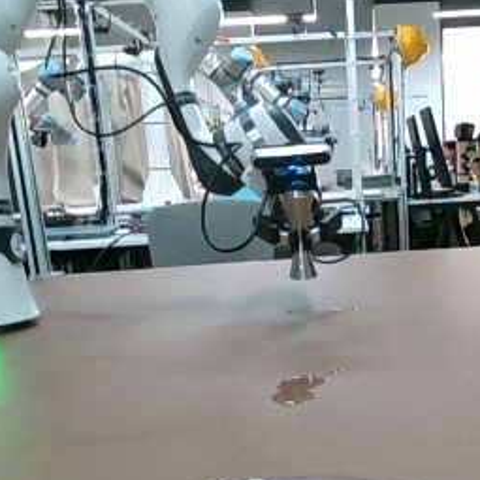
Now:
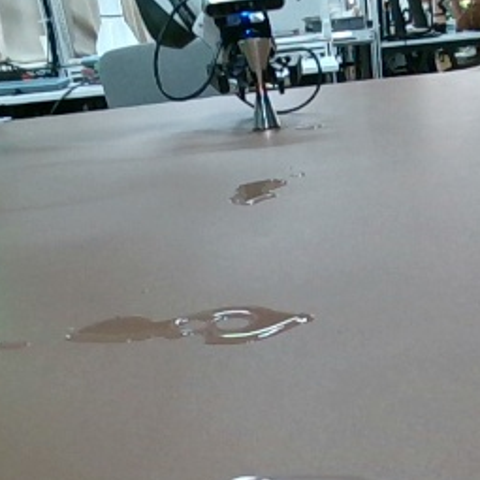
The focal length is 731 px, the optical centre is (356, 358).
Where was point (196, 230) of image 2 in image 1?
[243, 433]
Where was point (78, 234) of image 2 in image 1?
[133, 427]
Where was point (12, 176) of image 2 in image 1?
[68, 347]
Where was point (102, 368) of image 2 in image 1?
out of view
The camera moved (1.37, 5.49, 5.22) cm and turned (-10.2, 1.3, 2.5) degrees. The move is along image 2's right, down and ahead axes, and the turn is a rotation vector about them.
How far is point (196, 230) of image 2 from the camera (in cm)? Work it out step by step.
In image 1: (243, 433)
Lens distortion: small
Without the rotation = (243, 433) rotated by (10.2, -1.3, -2.5) degrees = (227, 308)
Shift in y = 308 - 230 = 78 px
Pixels from centre = 308 - 358 = -50 px
Depth = (focal length * move down - pixels from centre * move ahead) / shift = (731 * 5.49 - (-50) * 5.22) / 78 = (4013.19 - (-261)) / 78 = 4274.19 / 78 = 54.8 cm
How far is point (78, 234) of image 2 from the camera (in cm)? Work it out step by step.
In image 1: (133, 427)
Lens distortion: small
Without the rotation = (133, 427) rotated by (10.2, -1.3, -2.5) degrees = (116, 307)
Shift in y = 307 - 234 = 73 px
Pixels from centre = 307 - 358 = -51 px
Depth = (focal length * move down - pixels from centre * move ahead) / shift = (731 * 5.49 - (-51) * 5.22) / 73 = (4013.19 - (-266.22)) / 73 = 4279.41 / 73 = 58.6 cm
